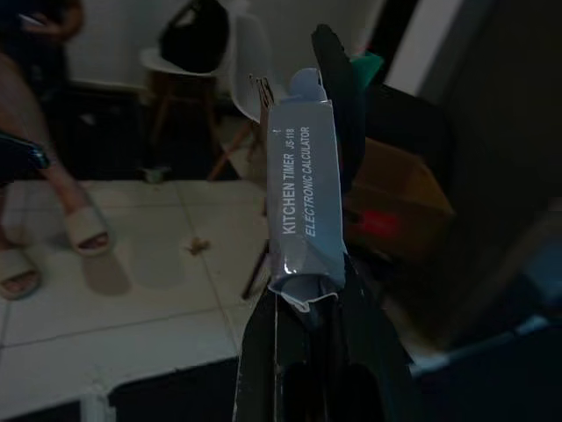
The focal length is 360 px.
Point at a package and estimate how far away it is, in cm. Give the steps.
Pixel: (302, 198)
Endpoints: (267, 189), (340, 188)
Size in pixels = √((340 - 267)² + (189 - 188)²) = 73 px
True size ≈ 1.8 cm
Depth = focal length · true size / size in pixels = 360 · 1.8 / 73 = 8.9 cm
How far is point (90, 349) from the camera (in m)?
0.900
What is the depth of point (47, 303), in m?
0.968
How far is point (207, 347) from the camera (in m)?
0.975
